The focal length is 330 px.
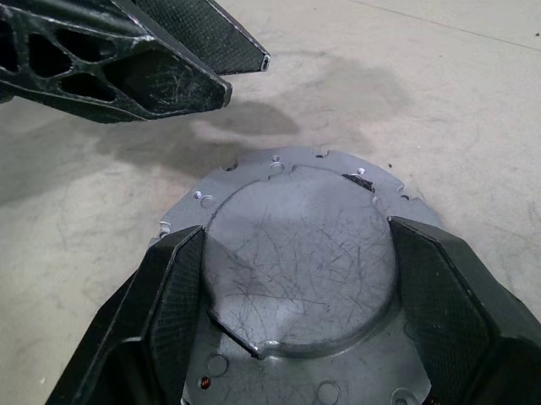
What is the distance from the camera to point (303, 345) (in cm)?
8.1

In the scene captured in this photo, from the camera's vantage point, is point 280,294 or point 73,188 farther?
point 73,188

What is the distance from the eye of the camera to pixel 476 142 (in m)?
0.19

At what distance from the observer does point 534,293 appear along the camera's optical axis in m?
0.13

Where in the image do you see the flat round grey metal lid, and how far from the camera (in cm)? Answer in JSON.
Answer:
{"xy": [300, 262], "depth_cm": 9.5}

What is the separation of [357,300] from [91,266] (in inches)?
5.18

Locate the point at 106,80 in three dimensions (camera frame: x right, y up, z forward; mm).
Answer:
(-37, 28, 76)

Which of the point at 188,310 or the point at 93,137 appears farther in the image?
the point at 93,137

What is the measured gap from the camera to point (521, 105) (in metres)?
0.20

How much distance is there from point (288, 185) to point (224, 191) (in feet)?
0.07

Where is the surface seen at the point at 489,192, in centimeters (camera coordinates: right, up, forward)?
(11.2, 0.5, 16.5)

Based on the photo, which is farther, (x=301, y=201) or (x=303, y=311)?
(x=301, y=201)

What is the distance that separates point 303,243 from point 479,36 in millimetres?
258

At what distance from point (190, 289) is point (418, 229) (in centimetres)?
6.1

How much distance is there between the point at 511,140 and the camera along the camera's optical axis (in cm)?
18.5

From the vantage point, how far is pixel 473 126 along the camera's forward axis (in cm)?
19.5

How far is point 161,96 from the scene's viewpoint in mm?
86

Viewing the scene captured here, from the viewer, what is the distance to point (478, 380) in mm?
60
